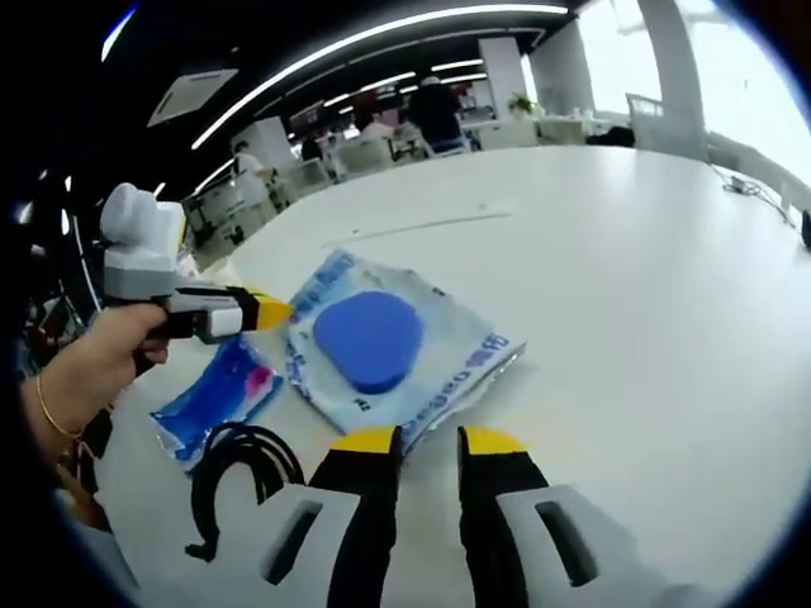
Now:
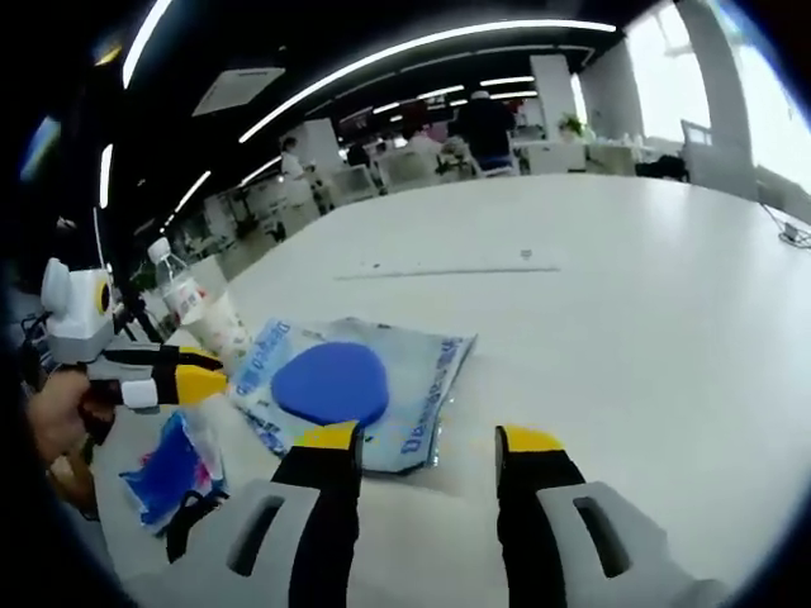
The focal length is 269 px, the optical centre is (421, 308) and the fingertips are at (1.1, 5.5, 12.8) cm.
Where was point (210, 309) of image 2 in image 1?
[218, 274]
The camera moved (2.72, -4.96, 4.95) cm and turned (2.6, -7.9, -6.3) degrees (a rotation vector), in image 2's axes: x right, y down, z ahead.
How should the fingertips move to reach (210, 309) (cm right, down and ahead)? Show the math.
Same point in image 1: (218, 274)
Lens distortion: too large to triangulate
Depth ≈ 19.9 cm
Right of the camera ≈ -20.2 cm
Down from the camera ≈ 0.1 cm
From the fingertips = (right, down, depth) - fingertips = (-20.2, 0.1, 19.9) - (1.1, 5.5, 12.8) = (-21.3, -5.4, 7.1) cm
Between the fingers? no
